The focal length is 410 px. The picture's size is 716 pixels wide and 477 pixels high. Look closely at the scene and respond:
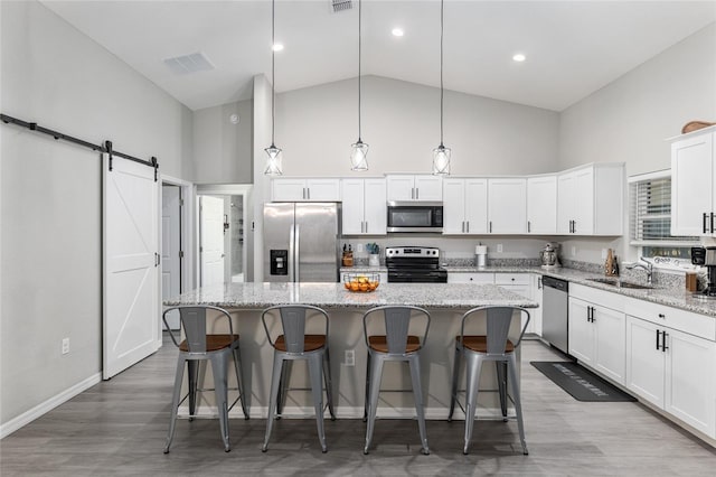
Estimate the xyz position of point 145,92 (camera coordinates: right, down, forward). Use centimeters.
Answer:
(-247, -170, 479)

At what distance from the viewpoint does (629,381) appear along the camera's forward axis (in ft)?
11.3

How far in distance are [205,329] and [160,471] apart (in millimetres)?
856

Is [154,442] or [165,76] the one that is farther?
[165,76]

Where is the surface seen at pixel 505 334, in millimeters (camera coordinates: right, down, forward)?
(950, 618, 2656)

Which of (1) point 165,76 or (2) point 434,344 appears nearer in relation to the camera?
(2) point 434,344

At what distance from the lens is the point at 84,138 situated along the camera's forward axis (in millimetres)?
3756

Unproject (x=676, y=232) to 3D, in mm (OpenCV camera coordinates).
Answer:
(2561, -50, 3309)

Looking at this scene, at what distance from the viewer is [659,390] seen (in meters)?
3.08

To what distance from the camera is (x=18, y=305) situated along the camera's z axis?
299 cm

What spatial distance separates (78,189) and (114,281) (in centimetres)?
99

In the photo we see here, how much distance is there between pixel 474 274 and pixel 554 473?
3315 mm

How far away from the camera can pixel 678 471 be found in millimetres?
2469

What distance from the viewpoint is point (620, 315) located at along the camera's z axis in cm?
354

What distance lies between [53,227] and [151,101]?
2215mm

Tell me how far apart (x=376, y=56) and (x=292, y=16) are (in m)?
1.58

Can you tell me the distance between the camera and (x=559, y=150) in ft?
20.0

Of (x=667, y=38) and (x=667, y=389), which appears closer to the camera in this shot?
(x=667, y=389)

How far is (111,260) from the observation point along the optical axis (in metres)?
4.07

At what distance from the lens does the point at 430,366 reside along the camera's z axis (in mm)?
3189

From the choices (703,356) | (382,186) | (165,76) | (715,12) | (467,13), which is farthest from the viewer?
(382,186)

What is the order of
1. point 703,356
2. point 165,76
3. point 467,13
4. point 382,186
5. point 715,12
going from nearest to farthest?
point 703,356 → point 715,12 → point 467,13 → point 165,76 → point 382,186

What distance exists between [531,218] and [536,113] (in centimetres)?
164
